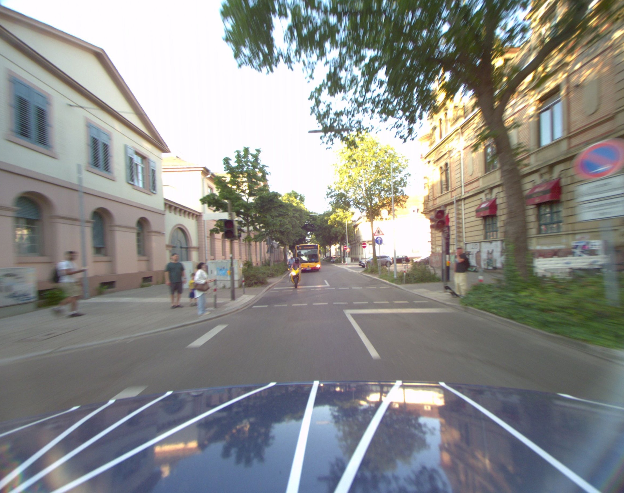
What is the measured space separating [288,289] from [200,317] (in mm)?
7118

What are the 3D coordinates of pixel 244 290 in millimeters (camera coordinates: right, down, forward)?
(-3115, 2052, 11298)

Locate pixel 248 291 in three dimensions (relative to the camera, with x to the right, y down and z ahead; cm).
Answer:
(-325, 237, 1261)

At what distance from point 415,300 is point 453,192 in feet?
41.5

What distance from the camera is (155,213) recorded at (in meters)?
14.9

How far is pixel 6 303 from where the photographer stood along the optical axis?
23.5 feet

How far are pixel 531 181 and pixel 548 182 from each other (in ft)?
2.92

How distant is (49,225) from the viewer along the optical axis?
9.18 meters

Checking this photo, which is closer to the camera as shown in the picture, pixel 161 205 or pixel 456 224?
pixel 161 205

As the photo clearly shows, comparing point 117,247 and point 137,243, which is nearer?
point 117,247

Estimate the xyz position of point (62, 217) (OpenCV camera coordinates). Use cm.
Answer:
(-936, -104, 945)

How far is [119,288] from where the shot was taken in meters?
11.8

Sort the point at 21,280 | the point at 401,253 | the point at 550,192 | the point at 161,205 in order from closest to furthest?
the point at 21,280
the point at 550,192
the point at 161,205
the point at 401,253

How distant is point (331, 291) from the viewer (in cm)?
1175

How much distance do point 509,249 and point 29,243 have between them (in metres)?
15.0

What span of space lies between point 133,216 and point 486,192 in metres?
19.8

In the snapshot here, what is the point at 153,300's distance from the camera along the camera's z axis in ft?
33.8

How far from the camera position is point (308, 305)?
879 centimetres

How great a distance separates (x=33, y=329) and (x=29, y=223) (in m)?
6.21

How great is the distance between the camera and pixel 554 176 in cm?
1048

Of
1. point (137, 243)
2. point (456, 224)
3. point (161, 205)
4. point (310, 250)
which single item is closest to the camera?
point (137, 243)

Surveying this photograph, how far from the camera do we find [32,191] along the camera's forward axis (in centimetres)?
852

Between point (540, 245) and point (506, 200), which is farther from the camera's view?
point (540, 245)
